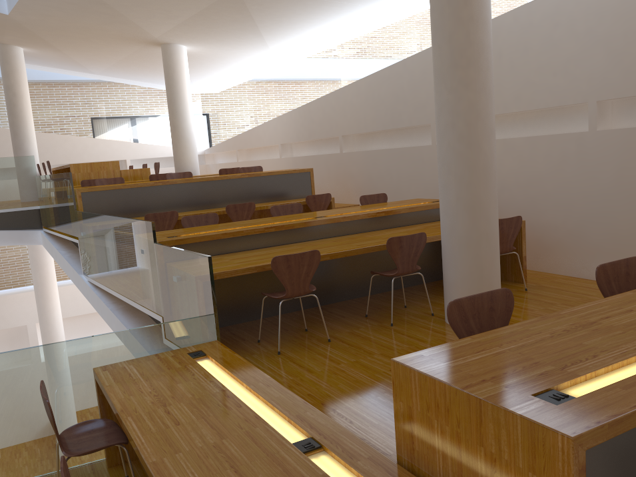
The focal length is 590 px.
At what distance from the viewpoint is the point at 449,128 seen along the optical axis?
166 inches

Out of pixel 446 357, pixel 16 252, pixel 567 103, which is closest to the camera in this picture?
pixel 446 357

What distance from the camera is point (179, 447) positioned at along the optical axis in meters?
2.37

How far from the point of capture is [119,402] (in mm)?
2886

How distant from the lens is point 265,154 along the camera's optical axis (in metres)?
12.2

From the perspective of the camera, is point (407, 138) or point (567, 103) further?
point (407, 138)

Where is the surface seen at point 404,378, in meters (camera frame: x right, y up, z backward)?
(0.30, -0.48, -2.04)

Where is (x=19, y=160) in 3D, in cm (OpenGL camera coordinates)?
(-449, 117, -894)

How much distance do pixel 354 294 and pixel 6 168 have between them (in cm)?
619

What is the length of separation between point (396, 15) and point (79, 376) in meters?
6.16

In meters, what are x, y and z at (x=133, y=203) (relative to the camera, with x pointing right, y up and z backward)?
(-2.28, 0.43, -7.31)

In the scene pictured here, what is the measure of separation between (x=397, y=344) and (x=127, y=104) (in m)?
11.9

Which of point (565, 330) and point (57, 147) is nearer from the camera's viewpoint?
point (565, 330)

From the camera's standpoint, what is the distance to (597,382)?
1.80 metres

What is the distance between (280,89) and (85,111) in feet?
17.7

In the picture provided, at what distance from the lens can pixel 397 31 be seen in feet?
25.5

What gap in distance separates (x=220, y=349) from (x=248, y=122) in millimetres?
9460

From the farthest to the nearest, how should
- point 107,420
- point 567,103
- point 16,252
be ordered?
point 16,252 > point 567,103 > point 107,420

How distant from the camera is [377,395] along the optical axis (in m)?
3.29

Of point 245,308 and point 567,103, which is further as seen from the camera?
point 567,103

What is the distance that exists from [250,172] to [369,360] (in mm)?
5702

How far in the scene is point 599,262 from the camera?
5.45 meters

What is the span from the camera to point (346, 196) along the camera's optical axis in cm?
921
